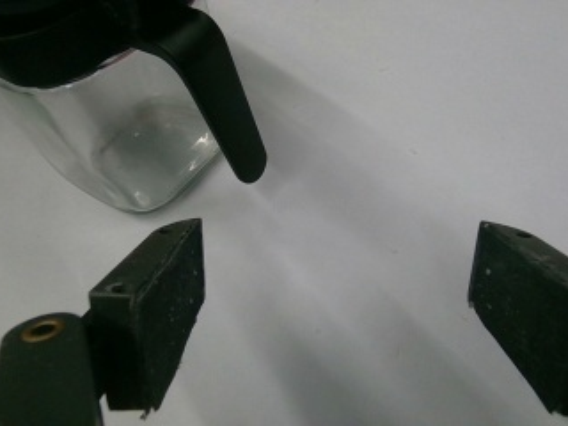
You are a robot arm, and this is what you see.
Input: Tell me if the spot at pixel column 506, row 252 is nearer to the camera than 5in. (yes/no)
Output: Yes.
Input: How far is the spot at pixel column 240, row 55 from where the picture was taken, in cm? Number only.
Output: 22.8
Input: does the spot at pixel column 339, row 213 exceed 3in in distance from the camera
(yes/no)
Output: Yes.
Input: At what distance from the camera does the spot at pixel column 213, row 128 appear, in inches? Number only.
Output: 4.9
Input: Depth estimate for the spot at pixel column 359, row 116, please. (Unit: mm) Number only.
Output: 184
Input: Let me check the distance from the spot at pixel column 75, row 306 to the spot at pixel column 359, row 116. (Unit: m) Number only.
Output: 0.145
